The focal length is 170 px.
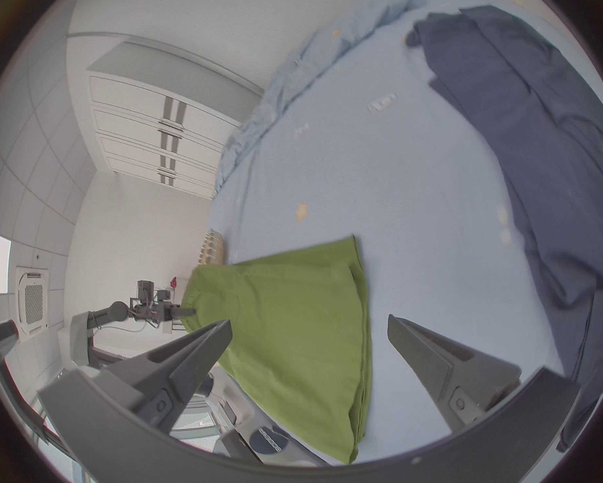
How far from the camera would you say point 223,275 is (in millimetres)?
410

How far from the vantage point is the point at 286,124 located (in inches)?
18.71

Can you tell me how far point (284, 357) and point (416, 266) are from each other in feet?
0.767

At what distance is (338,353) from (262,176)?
19.89 inches

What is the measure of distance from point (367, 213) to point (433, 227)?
8.2 centimetres

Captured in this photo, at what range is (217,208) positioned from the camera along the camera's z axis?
1.043 m

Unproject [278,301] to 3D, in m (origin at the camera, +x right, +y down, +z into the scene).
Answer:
(-0.039, 0.105, 0.283)

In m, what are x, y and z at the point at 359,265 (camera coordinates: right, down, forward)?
(0.069, 0.029, 0.194)

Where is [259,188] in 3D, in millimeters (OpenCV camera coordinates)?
(-132, -163, 506)

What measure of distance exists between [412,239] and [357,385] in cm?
17.6

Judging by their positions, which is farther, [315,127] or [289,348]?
[315,127]

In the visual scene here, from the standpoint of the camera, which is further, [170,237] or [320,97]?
[170,237]

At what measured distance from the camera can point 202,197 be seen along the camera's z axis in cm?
241.7

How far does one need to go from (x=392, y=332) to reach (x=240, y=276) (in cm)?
35.9

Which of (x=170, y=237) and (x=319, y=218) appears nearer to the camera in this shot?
(x=319, y=218)

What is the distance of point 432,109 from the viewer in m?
0.145

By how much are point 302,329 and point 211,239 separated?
50.8cm

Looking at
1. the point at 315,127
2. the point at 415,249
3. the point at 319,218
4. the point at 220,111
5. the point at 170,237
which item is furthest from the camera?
the point at 170,237

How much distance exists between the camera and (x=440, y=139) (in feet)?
0.456

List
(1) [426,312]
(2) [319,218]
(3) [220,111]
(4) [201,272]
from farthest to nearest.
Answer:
(3) [220,111]
(4) [201,272]
(2) [319,218]
(1) [426,312]

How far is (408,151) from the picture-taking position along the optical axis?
0.556 feet

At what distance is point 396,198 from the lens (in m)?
0.176

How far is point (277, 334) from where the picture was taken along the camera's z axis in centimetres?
26.3
